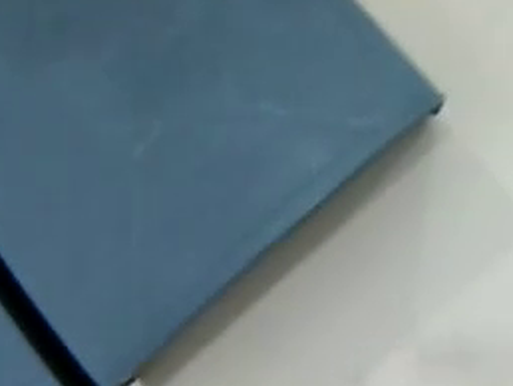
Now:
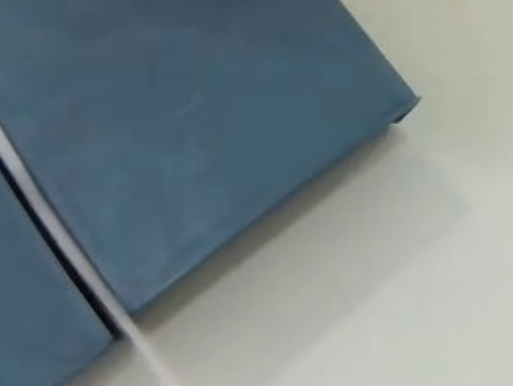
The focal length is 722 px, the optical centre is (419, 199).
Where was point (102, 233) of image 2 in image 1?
[70, 303]
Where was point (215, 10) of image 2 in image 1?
[179, 11]
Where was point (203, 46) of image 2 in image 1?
[167, 60]
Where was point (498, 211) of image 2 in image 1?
out of view
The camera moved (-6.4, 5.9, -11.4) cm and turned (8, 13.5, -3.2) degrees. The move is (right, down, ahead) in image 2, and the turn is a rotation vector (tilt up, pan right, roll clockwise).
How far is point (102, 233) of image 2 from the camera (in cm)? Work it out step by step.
In image 1: (70, 303)
Lens distortion: too large to triangulate
Depth ≈ 37.3 cm
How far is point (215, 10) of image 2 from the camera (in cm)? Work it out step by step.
In image 1: (179, 11)
Lens distortion: too large to triangulate
Depth ≈ 41.9 cm
